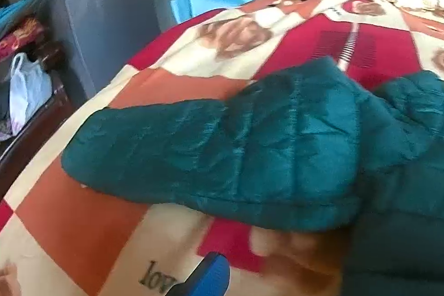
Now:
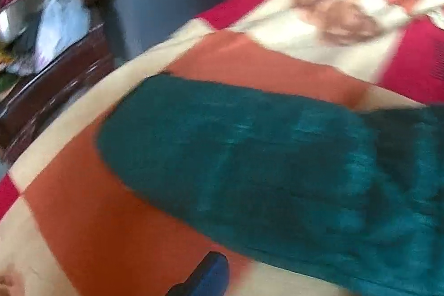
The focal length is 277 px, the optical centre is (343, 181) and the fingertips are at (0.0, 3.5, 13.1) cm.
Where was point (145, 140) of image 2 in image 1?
[90, 151]
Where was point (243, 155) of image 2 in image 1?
[143, 143]
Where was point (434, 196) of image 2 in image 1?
[248, 132]
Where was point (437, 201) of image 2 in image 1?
[250, 136]
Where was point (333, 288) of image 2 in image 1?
[194, 214]
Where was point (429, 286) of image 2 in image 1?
[239, 194]
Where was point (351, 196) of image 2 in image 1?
[197, 148]
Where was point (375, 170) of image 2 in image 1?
[216, 129]
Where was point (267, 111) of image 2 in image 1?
[162, 114]
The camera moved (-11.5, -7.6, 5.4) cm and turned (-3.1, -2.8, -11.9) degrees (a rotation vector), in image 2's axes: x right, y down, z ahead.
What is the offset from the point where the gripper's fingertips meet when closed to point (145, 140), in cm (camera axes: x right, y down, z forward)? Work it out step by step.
In image 1: (90, 151)
Lens distortion: too large to triangulate
Depth by eye: about 17.8 cm
Right of the camera: about -15.8 cm
Down from the camera: about -3.2 cm
Offset = (right, down, depth) - fingertips = (-15.8, -3.2, 17.8) - (0.0, 3.5, 13.1) = (-15.8, -6.7, 4.7) cm
If I closed now, would that point be between the fingertips? no
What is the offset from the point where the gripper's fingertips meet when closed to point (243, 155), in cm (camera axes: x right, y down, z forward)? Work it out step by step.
In image 1: (143, 143)
Lens distortion: too large to triangulate
Depth by eye: about 18.7 cm
Right of the camera: about -7.1 cm
Down from the camera: about -1.8 cm
Offset = (right, down, depth) - fingertips = (-7.1, -1.8, 18.7) - (0.0, 3.5, 13.1) = (-7.1, -5.3, 5.6) cm
If I closed now, would that point be between the fingertips? no
